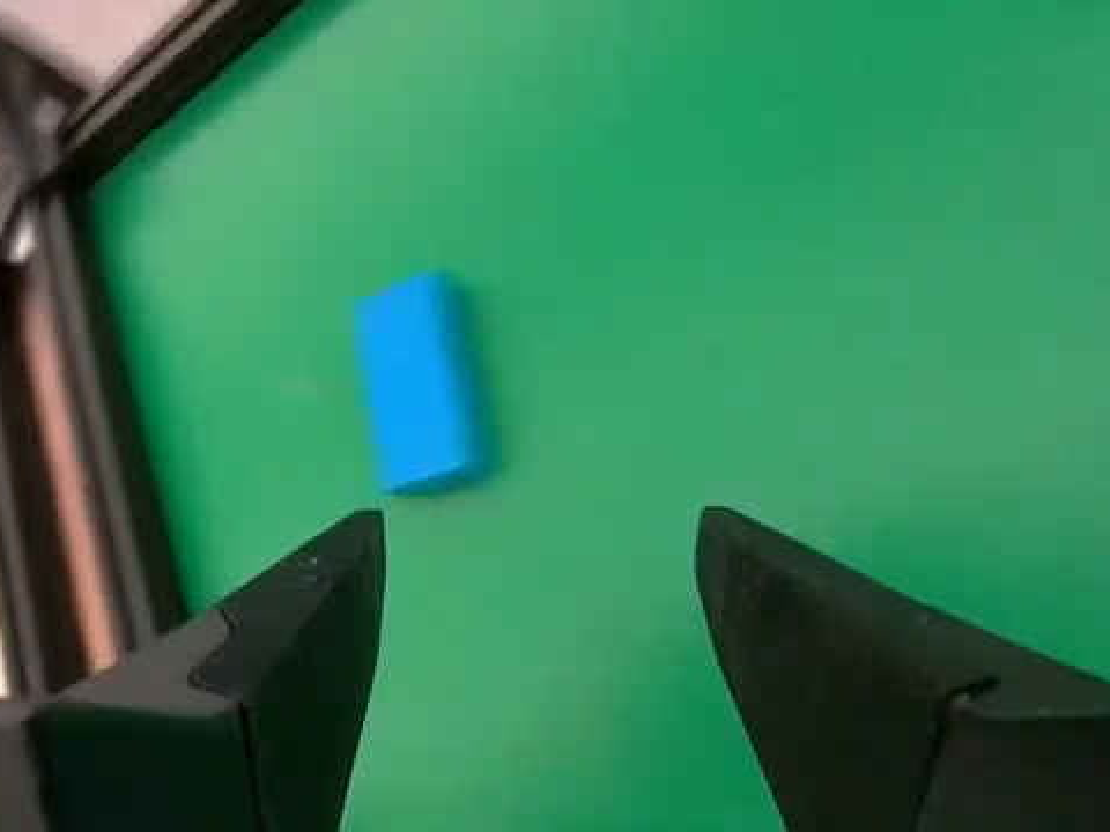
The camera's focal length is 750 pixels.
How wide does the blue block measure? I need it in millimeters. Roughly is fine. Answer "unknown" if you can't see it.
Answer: 35mm
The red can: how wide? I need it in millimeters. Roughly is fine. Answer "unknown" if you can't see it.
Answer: unknown
